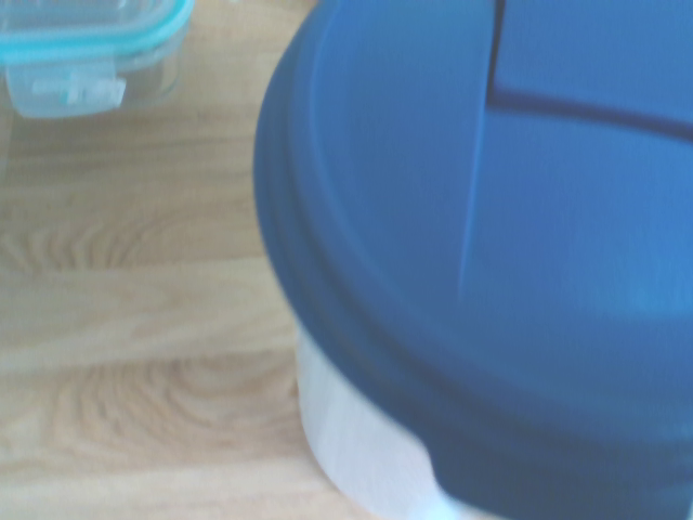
At what distance from the camera does the point at [276, 49] appear in cm? Leave out the unit.
41.7

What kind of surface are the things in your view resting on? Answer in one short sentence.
They are resting on a light brown wooden surface with visible grain.

What's the camera's distance to the point at [96, 374] in cm? Leave out the unit.
32.1

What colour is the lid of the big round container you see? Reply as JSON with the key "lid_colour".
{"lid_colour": "blue"}

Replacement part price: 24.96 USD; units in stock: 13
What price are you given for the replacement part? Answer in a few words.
24.96 USD

How far is the point at [272, 353] away from the teal-rimmed container at pixel [80, 65] in cm? Leave out the unit.
17.5

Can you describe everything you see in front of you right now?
A large round container with a blue lid and a pale body fills the right side of my view. In the upper left corner, part of a clear container with a teal rim and a clip on its side is visible. The image is a little blurry.

From this vantage point, how far off is the teal-rimmed container at pixel [80, 65] in cm? Leave out the unit.
33.5

